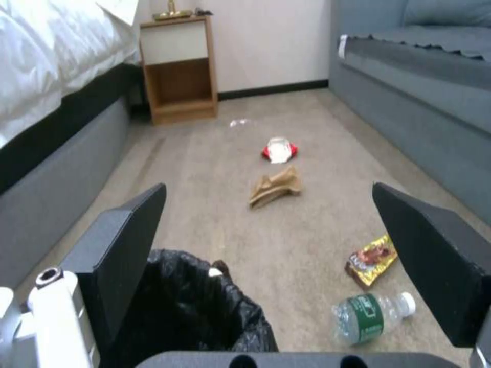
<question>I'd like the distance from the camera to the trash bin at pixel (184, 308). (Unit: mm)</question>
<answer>Around 267 mm.</answer>
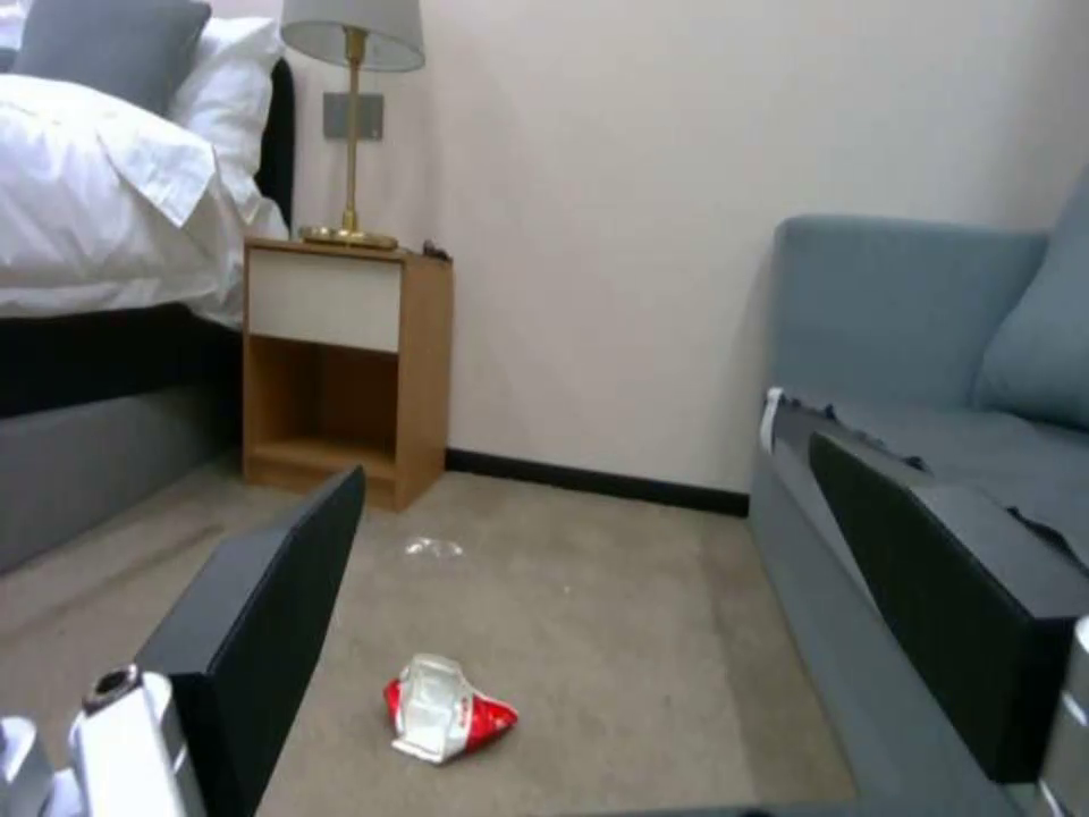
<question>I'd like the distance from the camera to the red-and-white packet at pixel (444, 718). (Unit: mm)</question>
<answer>Around 638 mm.</answer>
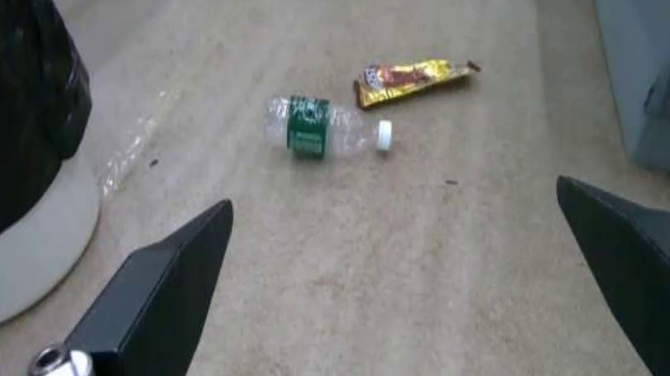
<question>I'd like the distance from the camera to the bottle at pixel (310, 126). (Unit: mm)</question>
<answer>Around 549 mm.</answer>
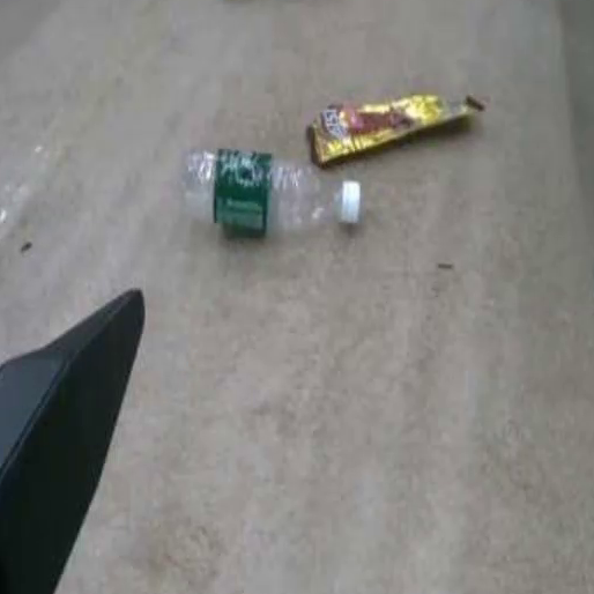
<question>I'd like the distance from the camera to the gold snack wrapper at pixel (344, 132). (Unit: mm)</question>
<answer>Around 660 mm.</answer>
